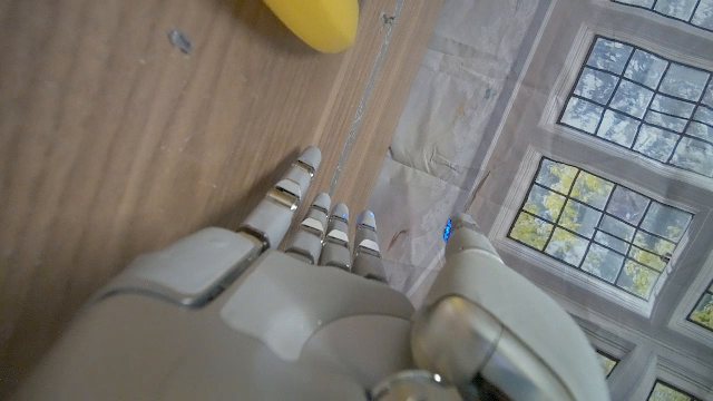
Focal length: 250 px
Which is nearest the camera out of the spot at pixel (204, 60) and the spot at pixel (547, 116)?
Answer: The spot at pixel (204, 60), by the look of it.
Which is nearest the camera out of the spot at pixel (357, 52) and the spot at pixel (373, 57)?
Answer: The spot at pixel (357, 52), by the look of it.
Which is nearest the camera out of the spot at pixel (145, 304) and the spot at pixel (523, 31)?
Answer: The spot at pixel (145, 304), by the look of it.
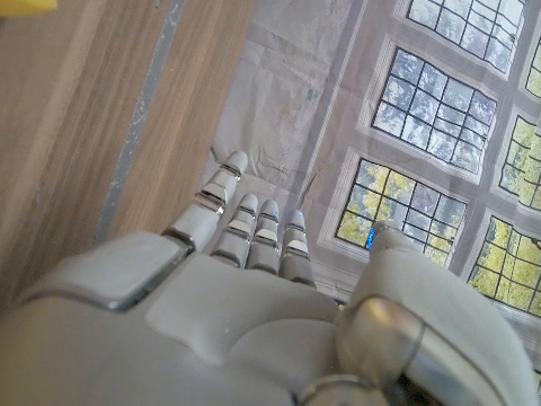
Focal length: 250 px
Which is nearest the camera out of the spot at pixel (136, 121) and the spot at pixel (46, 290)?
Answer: The spot at pixel (46, 290), by the look of it.
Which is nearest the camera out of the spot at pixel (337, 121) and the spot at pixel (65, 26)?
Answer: The spot at pixel (65, 26), by the look of it.
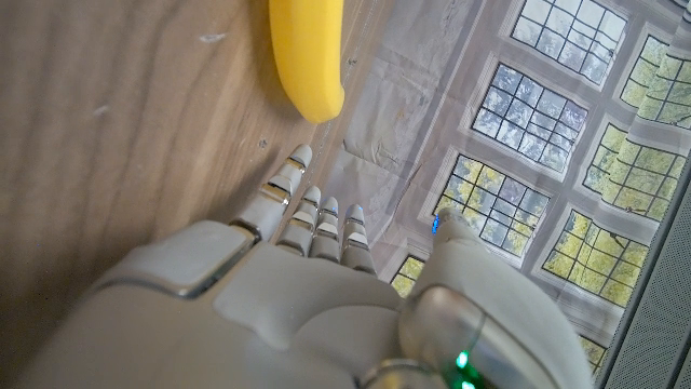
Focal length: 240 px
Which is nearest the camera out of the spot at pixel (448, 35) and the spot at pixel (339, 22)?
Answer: The spot at pixel (339, 22), by the look of it.
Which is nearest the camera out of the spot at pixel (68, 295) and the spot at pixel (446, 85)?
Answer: The spot at pixel (68, 295), by the look of it.
